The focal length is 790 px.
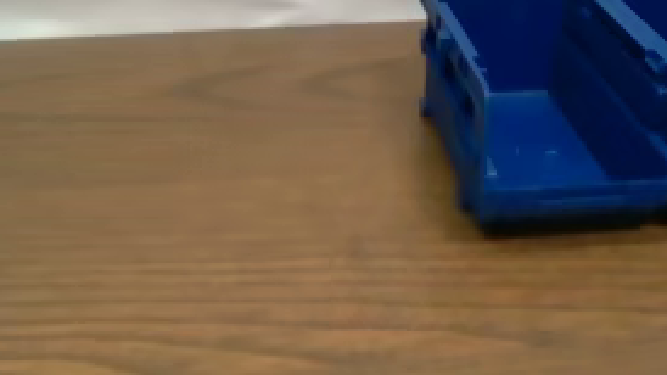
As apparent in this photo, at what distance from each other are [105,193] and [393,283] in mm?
170

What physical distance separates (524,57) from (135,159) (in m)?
0.246

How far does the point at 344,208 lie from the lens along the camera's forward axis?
16.55 inches

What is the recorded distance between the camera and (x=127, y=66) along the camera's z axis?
0.560 m

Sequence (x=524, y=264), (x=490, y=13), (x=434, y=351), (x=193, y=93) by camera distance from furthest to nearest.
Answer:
(x=193, y=93)
(x=490, y=13)
(x=524, y=264)
(x=434, y=351)

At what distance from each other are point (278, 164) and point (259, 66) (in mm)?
128

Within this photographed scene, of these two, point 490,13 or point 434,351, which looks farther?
point 490,13

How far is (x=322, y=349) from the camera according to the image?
0.337 m

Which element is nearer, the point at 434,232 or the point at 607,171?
the point at 434,232

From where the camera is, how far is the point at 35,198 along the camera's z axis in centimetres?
42.9

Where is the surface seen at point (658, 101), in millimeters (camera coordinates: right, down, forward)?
(156, -42, 381)

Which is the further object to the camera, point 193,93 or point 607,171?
point 193,93

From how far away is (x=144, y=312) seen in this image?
0.356 meters

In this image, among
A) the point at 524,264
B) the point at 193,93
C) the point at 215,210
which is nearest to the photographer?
the point at 524,264

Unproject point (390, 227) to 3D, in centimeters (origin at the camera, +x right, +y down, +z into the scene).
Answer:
(2.9, 2.0, 40.6)

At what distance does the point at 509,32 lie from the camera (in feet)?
1.576

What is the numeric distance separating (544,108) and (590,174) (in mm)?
70

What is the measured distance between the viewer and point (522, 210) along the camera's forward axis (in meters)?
0.373

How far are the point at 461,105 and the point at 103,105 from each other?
0.244 m

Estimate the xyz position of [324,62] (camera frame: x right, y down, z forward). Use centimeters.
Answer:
(-0.6, -9.1, 56.5)

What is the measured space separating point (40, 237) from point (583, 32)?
318 millimetres

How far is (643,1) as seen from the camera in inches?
18.96

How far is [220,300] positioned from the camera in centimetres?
36.1
